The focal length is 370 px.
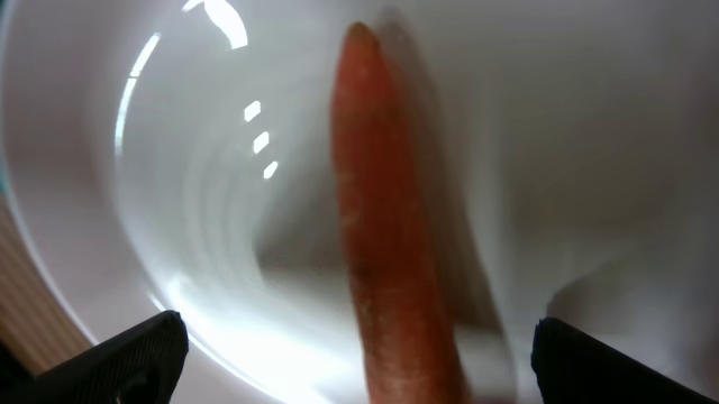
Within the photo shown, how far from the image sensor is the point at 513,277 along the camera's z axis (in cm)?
9.8

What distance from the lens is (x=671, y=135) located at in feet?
0.247

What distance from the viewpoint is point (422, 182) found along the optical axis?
0.091 meters

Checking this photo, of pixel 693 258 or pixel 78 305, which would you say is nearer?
pixel 693 258

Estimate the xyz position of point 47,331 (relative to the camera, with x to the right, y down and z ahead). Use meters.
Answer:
(-0.146, 0.060, 0.168)

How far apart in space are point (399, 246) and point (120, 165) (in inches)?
3.12

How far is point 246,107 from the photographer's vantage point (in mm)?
89

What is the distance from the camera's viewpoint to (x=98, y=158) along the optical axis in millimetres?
98

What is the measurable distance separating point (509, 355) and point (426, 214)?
2.13 inches

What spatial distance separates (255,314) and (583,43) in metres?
0.119

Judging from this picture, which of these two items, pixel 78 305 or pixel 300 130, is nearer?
pixel 300 130

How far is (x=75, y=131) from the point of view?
0.093 metres

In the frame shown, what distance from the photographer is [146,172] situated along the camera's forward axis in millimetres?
101

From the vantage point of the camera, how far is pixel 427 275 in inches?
3.77

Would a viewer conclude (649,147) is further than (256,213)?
No

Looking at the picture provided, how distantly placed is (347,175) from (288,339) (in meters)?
0.070

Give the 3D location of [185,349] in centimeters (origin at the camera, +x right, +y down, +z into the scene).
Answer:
(-4.7, 3.9, 9.7)
